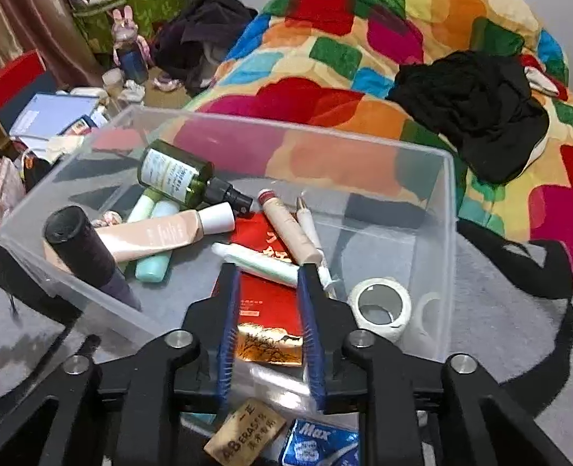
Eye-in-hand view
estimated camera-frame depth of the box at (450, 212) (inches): 6.3
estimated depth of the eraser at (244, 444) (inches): 5.7
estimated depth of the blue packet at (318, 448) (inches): 5.7
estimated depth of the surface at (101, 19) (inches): 51.4
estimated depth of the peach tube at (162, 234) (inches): 8.9
